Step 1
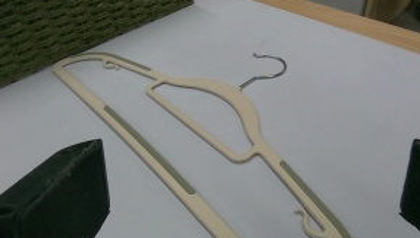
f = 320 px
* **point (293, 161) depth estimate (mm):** 263
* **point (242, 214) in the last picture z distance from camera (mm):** 231
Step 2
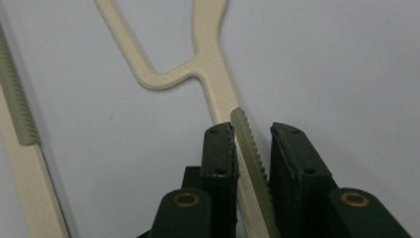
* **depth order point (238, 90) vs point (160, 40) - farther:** point (160, 40)
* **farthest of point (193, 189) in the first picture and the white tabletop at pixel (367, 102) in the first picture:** white tabletop at pixel (367, 102) in the first picture
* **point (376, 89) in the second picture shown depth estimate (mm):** 123
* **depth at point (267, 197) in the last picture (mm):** 92
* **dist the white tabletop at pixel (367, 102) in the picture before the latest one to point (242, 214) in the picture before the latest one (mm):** 178
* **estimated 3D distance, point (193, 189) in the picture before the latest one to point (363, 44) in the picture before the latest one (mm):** 292
